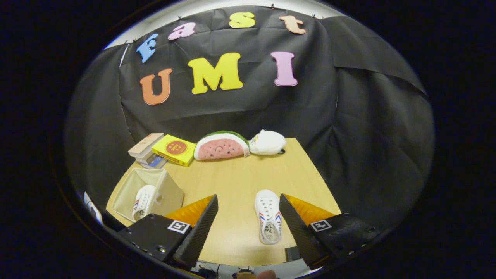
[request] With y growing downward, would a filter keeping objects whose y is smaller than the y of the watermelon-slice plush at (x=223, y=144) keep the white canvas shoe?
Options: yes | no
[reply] no
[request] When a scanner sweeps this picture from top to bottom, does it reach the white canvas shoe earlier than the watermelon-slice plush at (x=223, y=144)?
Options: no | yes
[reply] no
